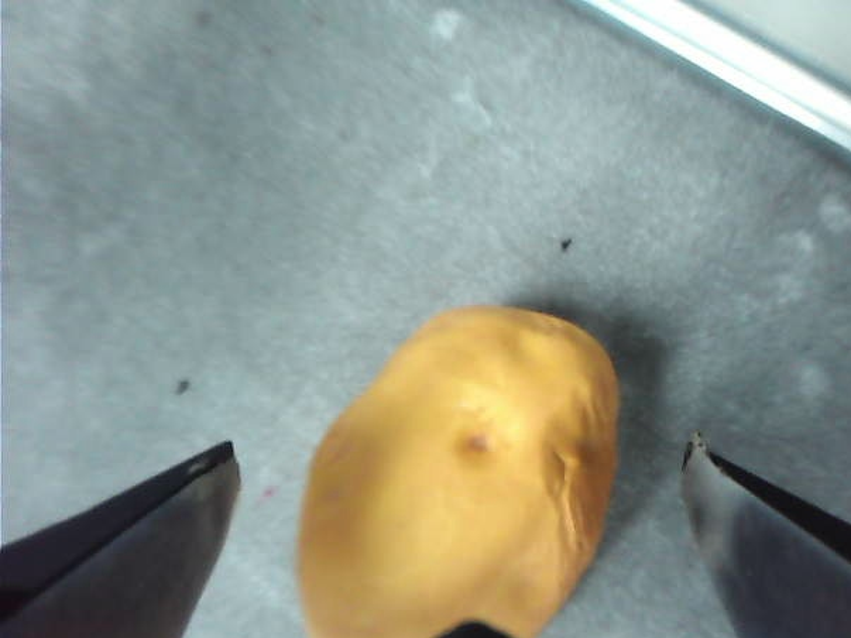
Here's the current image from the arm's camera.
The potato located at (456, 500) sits 0.017 m from the gripper's fingertips.
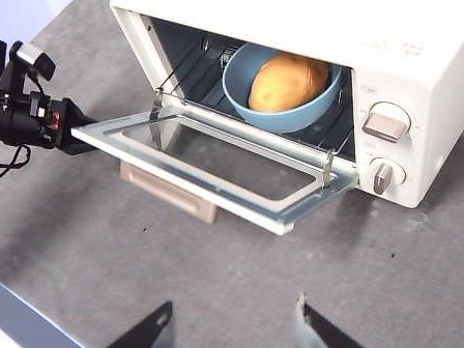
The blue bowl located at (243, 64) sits 0.426 m from the gripper's fingertips.
